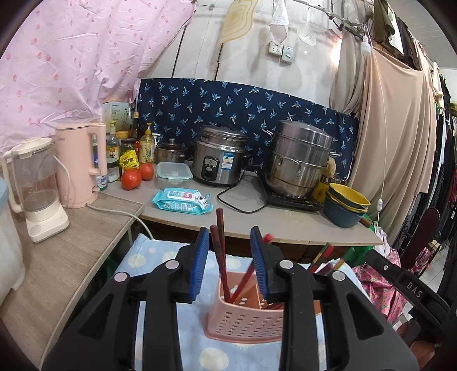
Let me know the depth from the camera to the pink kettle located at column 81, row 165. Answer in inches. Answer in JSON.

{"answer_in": 14.5}

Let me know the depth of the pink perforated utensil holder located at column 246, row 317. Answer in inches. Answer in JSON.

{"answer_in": 7.3}

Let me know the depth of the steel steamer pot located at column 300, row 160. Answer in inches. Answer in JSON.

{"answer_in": 26.1}

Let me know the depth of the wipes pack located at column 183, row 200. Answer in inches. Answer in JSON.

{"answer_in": 22.0}

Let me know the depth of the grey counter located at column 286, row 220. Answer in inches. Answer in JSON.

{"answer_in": 25.6}

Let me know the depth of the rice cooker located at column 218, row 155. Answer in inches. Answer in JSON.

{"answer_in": 29.1}

